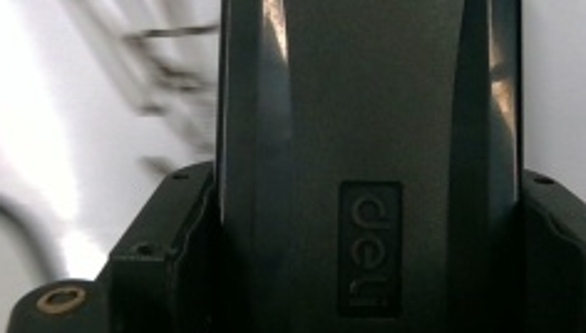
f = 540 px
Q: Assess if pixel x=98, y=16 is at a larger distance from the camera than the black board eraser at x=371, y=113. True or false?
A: True.
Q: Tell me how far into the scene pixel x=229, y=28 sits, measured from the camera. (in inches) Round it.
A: About 3 in.
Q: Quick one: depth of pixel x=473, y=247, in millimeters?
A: About 77 mm.
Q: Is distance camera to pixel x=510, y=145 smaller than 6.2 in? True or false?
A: True.
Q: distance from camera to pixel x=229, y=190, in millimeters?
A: About 79 mm.
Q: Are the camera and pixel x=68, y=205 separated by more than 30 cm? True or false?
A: False.
